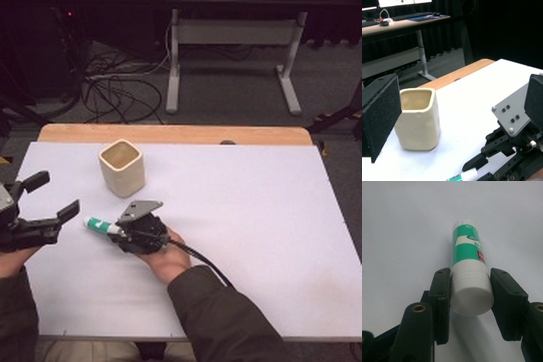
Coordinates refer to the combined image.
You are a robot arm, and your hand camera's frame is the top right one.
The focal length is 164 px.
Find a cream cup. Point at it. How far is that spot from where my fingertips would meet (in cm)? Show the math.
Where the fingertips would meet: pixel (466, 99), depth: about 11.2 cm
Cream cup: pixel (417, 116), depth: about 28.4 cm
Ahead = object depth - fingertip depth = 28.4 - 11.2 = 17.2 cm
Right of the fingertips: about -6.9 cm
Down from the fingertips: about 3.9 cm
Straight-line distance = sqrt(ahead^2 + right^2 + down^2) = sqrt(17.2^2 + (-6.9)^2 + 3.9^2) = 18.9 cm
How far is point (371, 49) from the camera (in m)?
1.878
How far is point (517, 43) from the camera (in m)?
1.416
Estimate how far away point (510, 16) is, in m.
1.384
